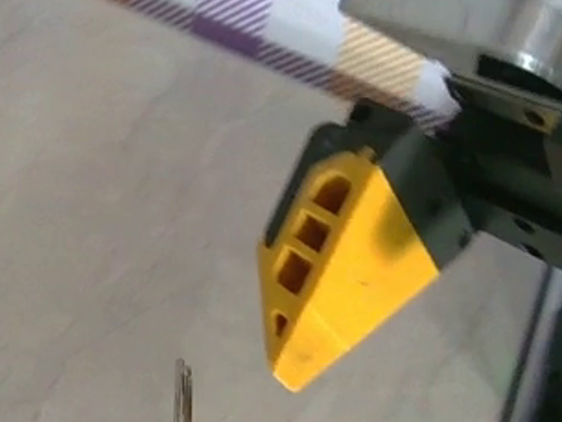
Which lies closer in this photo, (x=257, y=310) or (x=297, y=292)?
(x=297, y=292)

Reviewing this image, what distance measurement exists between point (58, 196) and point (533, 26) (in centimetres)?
47.4

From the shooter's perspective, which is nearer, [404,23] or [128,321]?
[404,23]

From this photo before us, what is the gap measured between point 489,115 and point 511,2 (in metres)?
0.086

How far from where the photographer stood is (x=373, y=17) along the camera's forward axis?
5.04 inches

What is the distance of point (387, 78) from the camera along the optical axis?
79.2 centimetres

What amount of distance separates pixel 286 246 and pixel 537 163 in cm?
6.5

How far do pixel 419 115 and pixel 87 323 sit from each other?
0.471 m

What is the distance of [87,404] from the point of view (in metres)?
0.412

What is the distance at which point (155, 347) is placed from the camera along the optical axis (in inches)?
17.93

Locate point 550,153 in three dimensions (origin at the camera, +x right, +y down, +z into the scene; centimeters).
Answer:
(5.8, -1.2, 16.9)

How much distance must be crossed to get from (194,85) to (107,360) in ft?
1.105

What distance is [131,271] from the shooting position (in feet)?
1.635

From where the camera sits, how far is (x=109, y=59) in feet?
2.289

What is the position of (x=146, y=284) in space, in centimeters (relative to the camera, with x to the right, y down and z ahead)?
(-9.3, 5.1, 49.3)

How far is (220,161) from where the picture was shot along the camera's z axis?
61.7 centimetres

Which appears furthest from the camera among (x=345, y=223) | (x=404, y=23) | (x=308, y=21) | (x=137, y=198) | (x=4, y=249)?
(x=308, y=21)

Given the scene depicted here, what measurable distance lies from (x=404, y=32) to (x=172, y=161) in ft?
1.603

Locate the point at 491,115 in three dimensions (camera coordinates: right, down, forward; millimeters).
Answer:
(53, -24, 195)

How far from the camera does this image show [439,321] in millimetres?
538

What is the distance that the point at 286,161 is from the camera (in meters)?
0.639

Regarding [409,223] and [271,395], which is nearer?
[409,223]

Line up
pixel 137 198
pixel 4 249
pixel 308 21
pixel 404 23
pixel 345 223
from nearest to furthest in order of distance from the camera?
pixel 404 23 < pixel 345 223 < pixel 4 249 < pixel 137 198 < pixel 308 21
